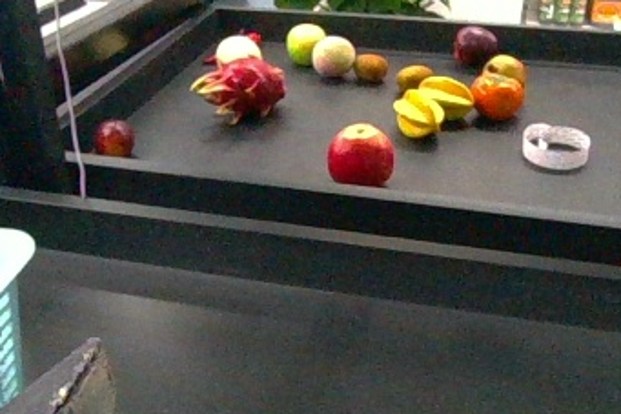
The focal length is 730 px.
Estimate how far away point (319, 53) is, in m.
1.428
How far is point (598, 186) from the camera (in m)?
1.060
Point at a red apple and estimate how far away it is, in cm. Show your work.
Location: (361, 154)
Edges: (328, 155), (394, 155)
Size in pixels = 394 - 328 = 66 px
Physical size ≈ 9.5 cm
Depth = focal length · physical size / size in pixels = 730 · 9.5 / 66 = 105.1 cm
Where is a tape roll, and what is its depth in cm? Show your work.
Location: (556, 148)
Edges: (524, 144), (589, 151)
Size in pixels = √((589 - 524)² + (151 - 144)²) = 65 px
Physical size ≈ 9.9 cm
Depth = focal length · physical size / size in pixels = 730 · 9.9 / 65 = 111.2 cm
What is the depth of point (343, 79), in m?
1.433
